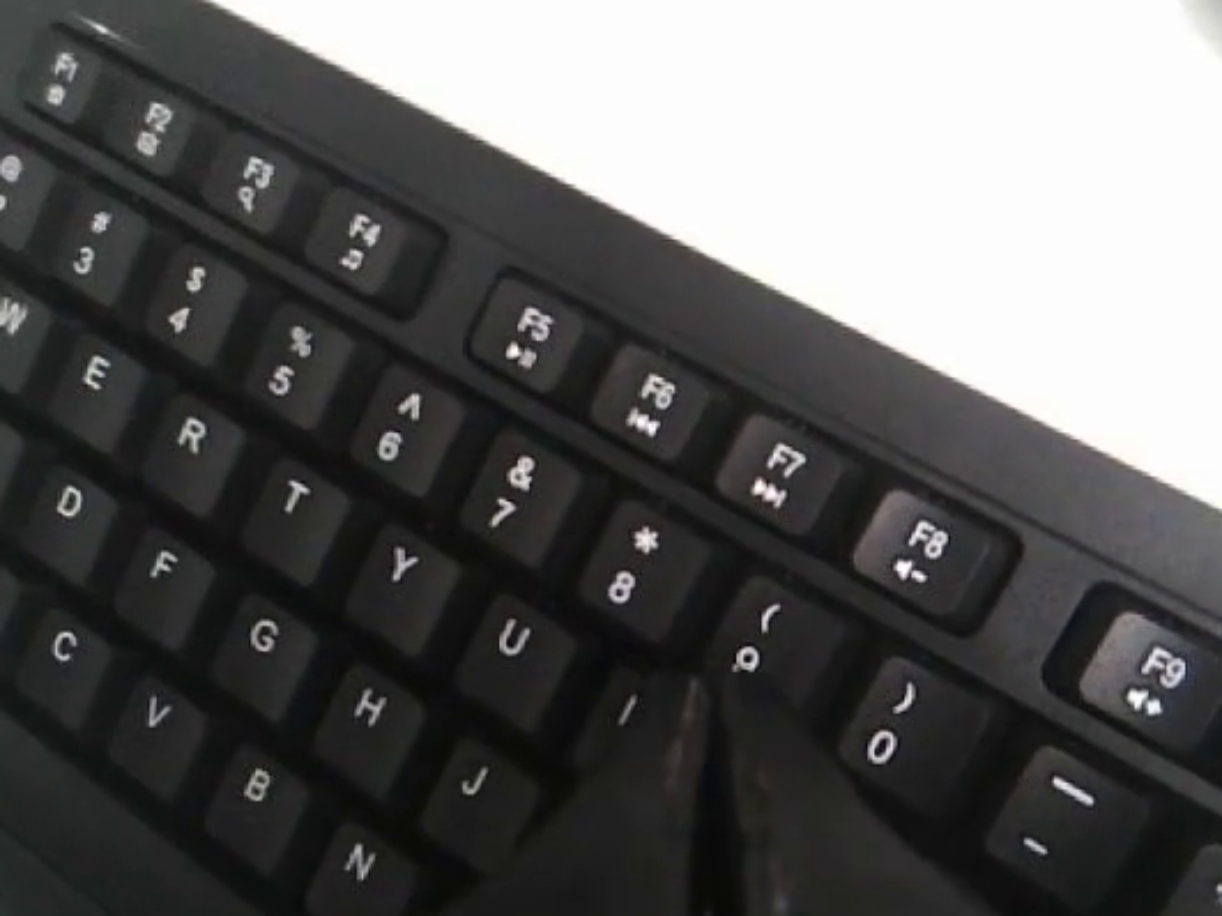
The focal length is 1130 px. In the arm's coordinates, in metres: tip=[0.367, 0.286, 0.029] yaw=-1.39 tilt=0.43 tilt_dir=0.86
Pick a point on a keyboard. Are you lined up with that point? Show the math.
Keyboard: pixel (380, 452)
Where the gripper would land: (752, 768)
Error right in the image ≈ -0.053 m
Error up in the image ≈ 0.038 m
Image right, in the arm's axes = (cos(yaw), sin(yaw)) = (cos(-1.39), sin(-1.39)) = (0.180, -0.984)
Image up, in the arm's axes = (-sin(yaw), cos(yaw)) = (0.984, 0.180)
Move = error right × image right + error up × image up = -0.053 × (0.180, -0.984) + 0.038 × (0.984, 0.180) = (0.028, 0.059) m
New position = tip + move = (0.367, 0.286) + (0.028, 0.059) = (0.395, 0.345) m
Distance to move = √(0.028² + 0.059²) = 0.065 m
Lined up (within 0.02 m)? 0.065 ≥ 0.02, so no
